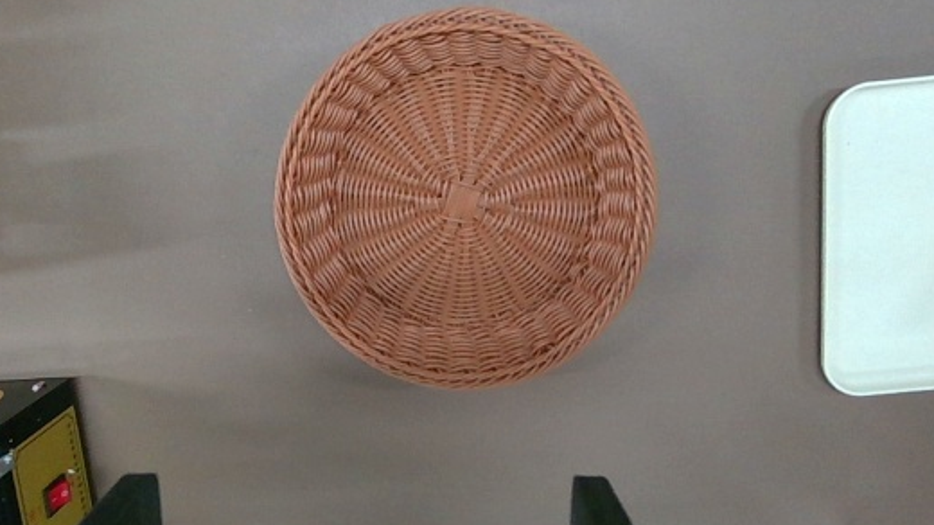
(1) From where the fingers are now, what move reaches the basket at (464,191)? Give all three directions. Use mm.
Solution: Right by 48 millimeters, then up by 42 millimeters, then forward by 424 millimeters.
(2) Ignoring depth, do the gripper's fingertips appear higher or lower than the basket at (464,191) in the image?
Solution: Lower.
